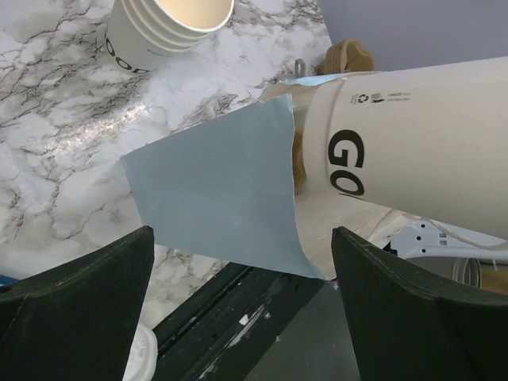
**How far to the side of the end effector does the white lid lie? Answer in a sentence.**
The side offset from the fingertips to the white lid works out to 12.5cm to the left.

